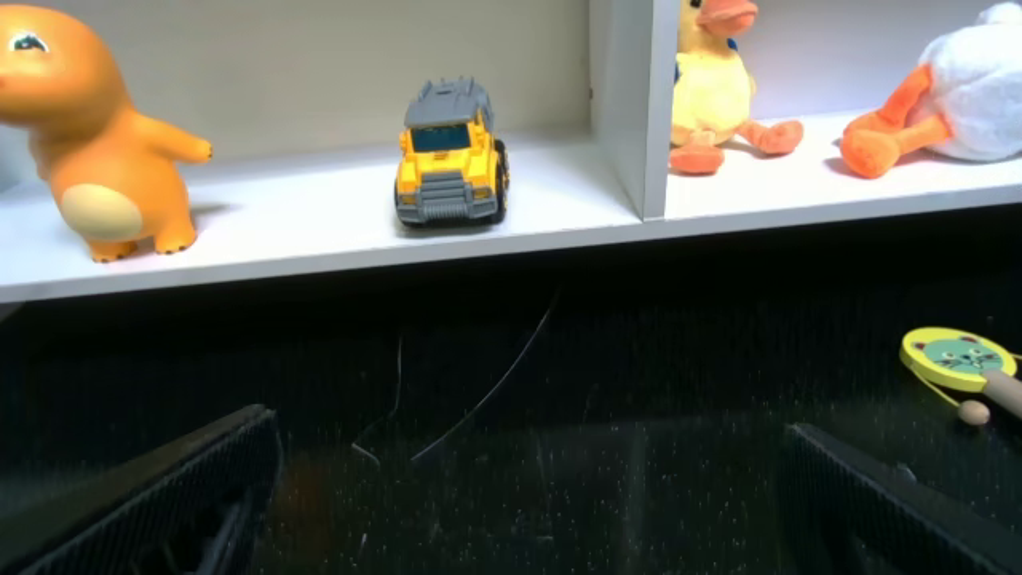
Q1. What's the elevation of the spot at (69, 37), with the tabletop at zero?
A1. 215 millimetres

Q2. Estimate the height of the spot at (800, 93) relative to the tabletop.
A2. 105 millimetres

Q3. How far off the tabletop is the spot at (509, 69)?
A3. 140 millimetres

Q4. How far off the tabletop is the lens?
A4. 230 millimetres

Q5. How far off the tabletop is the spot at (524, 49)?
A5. 154 millimetres

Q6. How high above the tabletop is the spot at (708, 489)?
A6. 0 millimetres

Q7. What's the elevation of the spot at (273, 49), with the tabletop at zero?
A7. 178 millimetres

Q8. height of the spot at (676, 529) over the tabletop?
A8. 0 millimetres

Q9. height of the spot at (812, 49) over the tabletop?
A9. 137 millimetres

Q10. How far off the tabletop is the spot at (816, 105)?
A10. 95 millimetres

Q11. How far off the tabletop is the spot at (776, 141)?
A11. 102 millimetres

